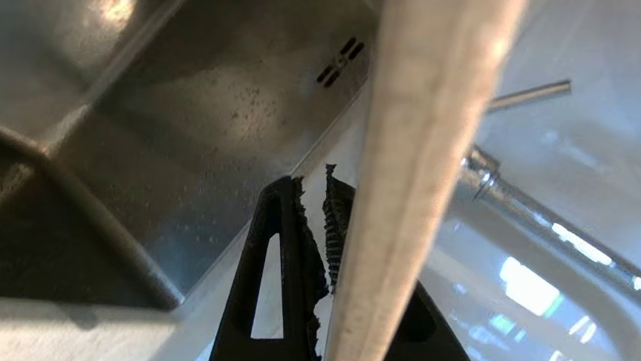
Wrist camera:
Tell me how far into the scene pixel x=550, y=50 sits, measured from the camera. About 49.7 centimetres
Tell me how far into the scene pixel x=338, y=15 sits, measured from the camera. About 43.4 centimetres
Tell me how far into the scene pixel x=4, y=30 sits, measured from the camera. About 33.5 centimetres
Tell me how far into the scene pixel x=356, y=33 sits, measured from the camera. About 43.0 centimetres
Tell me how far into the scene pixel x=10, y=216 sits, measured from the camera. About 29.8 centimetres
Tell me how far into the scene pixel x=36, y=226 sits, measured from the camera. About 31.5 centimetres
